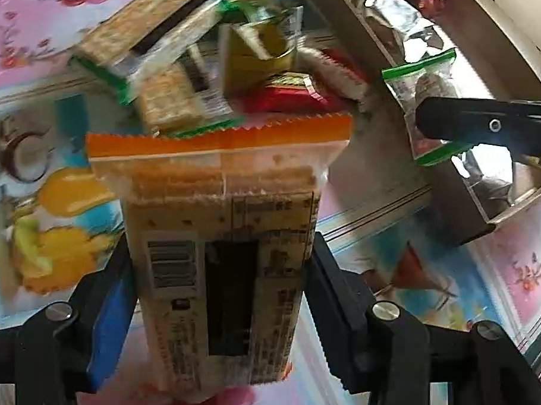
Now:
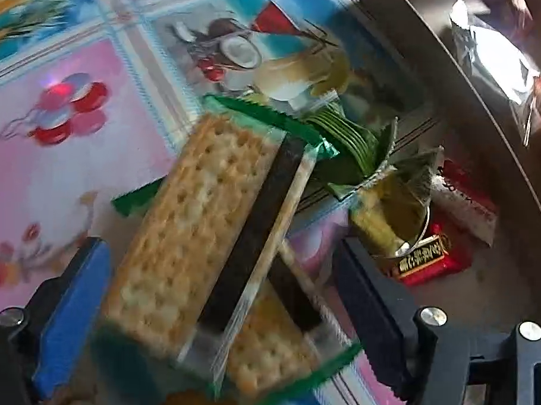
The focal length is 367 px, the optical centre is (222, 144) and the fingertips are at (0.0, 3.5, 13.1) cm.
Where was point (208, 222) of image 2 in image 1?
[151, 14]
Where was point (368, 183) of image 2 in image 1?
[252, 24]
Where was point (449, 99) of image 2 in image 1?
[342, 26]
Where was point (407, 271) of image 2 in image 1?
[277, 85]
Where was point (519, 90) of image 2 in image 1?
[404, 25]
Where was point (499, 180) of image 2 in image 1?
[373, 69]
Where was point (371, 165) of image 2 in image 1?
[256, 18]
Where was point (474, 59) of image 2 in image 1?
[369, 6]
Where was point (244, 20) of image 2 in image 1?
out of view
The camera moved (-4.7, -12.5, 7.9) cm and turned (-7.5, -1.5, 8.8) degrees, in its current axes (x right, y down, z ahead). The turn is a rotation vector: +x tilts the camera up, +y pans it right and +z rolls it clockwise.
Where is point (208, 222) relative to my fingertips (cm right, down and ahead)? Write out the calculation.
Match in image 1: (151, 14)
Lens distortion: small
With the camera's turn undone = (151, 14) rotated by (7.5, 1.5, -8.8) degrees = (133, -29)
Disparity in y = -29 − 222 = -251 px
Pixels from centre = -29 − 144 = -173 px
Depth = (focal length × move down − pixels from centre × move ahead) ÷ disparity = (367 × (-12.5) − (-173) × 7.9) ÷ (-251) = (-4587.5 − (-1366.7)) ÷ (-251) = -3220.8 ÷ (-251) = 12.8 cm
Right of the camera = (x − centre x) × depth ÷ focal length = (208 − 222) × 12.8 ÷ 367 = -0.5 cm
Down from the camera = (y − centre y) × depth ÷ focal length = (222 − 144) × 12.8 ÷ 367 = 2.7 cm
Offset = (right, down, depth) − fingertips = (-0.5, 2.7, 12.8) − (0.0, 3.5, 13.1) = (-0.5, -0.8, -0.3) cm
Is that point where the fingertips would close? yes
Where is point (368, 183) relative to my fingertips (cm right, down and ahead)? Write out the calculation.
Match in image 1: (252, 24)
Lens distortion: small
With the camera's turn undone = (252, 24) rotated by (7.5, 1.5, -8.8) degrees = (240, -36)
Disparity in y = -36 − 183 = -219 px
Pixels from centre = -36 − 144 = -180 px
Depth = (focal length × move down − pixels from centre × move ahead) ÷ disparity = (367 × (-12.5) − (-180) × 7.9) ÷ (-219) = (-4587.5 − (-1422)) ÷ (-219) = -3165.5 ÷ (-219) = 14.5 cm
Right of the camera ≈ 6.2 cm
Down from the camera ≈ 1.7 cm
Offset = (right, down, depth) − fingertips = (6.2, 1.7, 14.5) − (0.0, 3.5, 13.1) = (6.2, -1.8, 1.4) cm
Is that point where the fingertips would close? no
